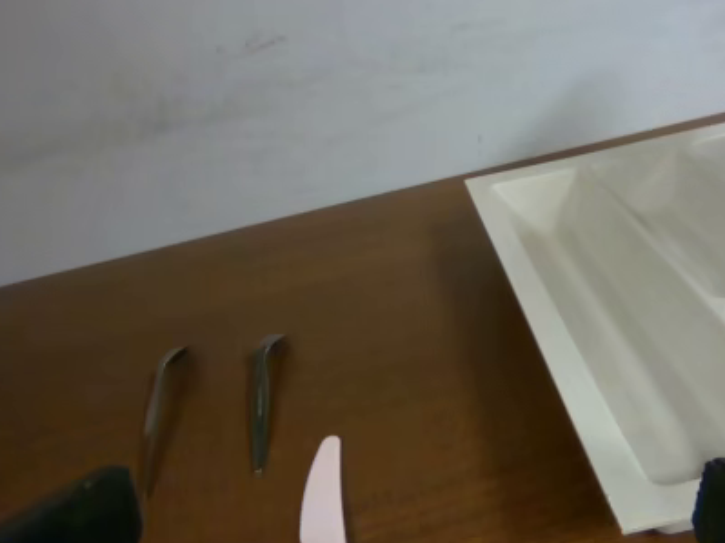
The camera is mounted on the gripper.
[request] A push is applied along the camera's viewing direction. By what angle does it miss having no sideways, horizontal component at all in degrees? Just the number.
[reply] 60
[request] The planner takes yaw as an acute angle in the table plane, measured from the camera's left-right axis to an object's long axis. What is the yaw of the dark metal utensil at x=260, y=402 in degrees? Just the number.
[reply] 89
